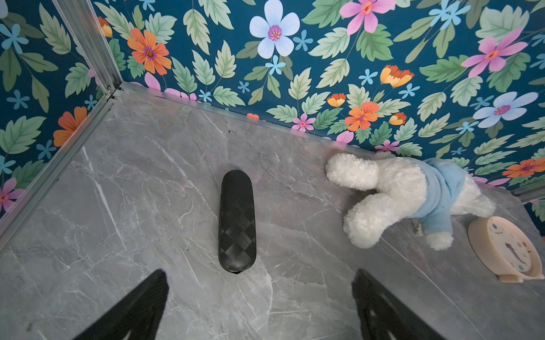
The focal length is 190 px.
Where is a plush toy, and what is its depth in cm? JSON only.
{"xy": [428, 189], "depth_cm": 35.1}
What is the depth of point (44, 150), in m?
0.346
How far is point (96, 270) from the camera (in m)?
0.272
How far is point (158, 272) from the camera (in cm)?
9.0
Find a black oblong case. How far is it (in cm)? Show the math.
Pixel: (237, 248)
Endpoints: (219, 221), (255, 221)
Size in pixels = 255 - 219 = 36 px
Real size ≈ 5.9 cm
Depth = focal length * real size / size in pixels = 190 * 5.9 / 36 = 31.1 cm
